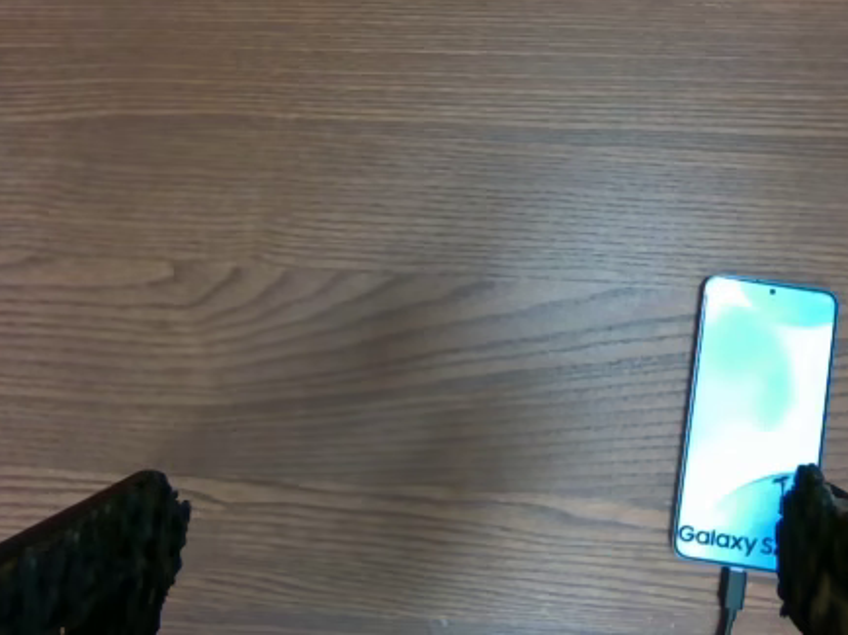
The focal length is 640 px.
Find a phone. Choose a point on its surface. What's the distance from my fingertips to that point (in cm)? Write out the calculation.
Where the fingertips would meet: pixel (482, 509), depth ~ 9.5 cm
Phone: pixel (766, 321), depth ~ 35.5 cm
Forward = object depth - fingertip depth = 35.5 - 9.5 = 26.0 cm
Right of the fingertips ~ 15.7 cm
Down from the fingertips ~ -1.3 cm
Straight-line distance = sqrt(forward**2 + right**2 + down**2) = sqrt(26.0**2 + 15.7**2 + (-1.3)**2) = 30.4 cm
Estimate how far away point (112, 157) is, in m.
0.376
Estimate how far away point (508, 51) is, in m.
0.377
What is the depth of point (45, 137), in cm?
37.7
